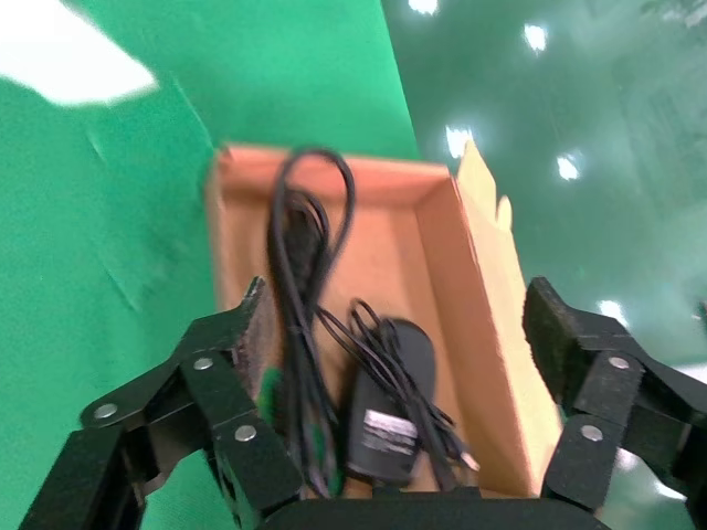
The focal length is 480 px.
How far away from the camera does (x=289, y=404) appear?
0.286 metres

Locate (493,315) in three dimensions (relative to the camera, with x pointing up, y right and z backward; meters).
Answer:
(-0.037, 0.102, -0.348)

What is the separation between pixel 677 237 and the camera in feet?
6.715

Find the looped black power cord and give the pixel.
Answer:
(298,254)

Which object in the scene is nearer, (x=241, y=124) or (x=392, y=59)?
(x=241, y=124)

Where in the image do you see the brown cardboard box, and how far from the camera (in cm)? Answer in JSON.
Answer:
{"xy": [471, 277], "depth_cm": 36.3}

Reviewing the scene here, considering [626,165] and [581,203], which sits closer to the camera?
[581,203]

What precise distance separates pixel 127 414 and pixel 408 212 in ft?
1.108

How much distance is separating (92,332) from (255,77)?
23.7cm

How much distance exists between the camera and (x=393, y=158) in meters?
0.437

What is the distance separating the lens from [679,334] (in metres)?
1.813

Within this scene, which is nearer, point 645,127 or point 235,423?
point 235,423

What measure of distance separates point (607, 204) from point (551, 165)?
302 mm

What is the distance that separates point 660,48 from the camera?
2.670 m

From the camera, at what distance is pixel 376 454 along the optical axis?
30.5 centimetres

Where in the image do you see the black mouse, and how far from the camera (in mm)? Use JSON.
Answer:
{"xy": [390, 387], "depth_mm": 316}

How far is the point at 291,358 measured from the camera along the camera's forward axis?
0.975 ft

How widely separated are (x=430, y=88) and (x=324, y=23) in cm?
125.9

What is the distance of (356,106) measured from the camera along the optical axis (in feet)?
1.440

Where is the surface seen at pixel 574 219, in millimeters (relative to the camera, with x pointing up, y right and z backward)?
(170, 821, -1760)
